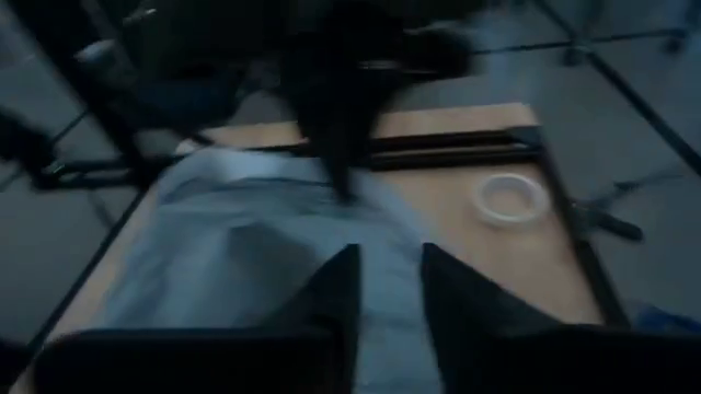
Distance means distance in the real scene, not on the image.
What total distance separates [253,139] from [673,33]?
9.466 feet

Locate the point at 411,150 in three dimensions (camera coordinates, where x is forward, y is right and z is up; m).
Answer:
(0.649, 0.105, 0.090)

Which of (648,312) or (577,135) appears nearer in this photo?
(648,312)

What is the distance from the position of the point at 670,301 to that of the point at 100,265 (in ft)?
4.982

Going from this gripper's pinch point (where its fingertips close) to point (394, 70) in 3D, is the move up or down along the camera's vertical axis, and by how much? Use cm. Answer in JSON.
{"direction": "up", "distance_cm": 8.8}

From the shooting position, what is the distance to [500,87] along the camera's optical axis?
2.147 meters

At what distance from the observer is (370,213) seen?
0.203 metres

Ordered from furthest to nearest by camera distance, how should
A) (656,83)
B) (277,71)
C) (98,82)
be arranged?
1. (656,83)
2. (98,82)
3. (277,71)

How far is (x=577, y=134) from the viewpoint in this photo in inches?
68.37

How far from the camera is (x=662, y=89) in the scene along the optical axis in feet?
6.202

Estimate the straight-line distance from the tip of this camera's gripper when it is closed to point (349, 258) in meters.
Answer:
0.020

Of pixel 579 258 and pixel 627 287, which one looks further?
pixel 627 287

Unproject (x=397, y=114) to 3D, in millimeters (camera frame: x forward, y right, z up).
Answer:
(751, 91, 181)

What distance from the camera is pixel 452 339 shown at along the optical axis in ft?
0.253

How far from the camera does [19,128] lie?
670mm

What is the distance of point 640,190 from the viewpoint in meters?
1.427

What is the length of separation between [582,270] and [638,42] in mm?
2671

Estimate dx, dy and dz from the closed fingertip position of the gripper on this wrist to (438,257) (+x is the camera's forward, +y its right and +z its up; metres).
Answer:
(-0.016, 0.012, 0.003)

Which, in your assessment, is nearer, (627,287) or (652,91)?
(627,287)

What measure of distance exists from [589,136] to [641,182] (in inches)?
13.69

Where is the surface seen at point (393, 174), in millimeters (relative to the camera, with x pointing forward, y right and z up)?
(620, 69, 44)

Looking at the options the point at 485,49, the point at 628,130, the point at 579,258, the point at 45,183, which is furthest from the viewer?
the point at 485,49

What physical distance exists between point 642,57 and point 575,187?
134.8 centimetres

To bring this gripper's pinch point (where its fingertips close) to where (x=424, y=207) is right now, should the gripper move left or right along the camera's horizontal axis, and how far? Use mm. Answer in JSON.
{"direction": "right", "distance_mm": 100}

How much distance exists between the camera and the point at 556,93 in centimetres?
200.9

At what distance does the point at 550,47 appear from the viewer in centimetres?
241.0

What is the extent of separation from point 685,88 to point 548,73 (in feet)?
2.176
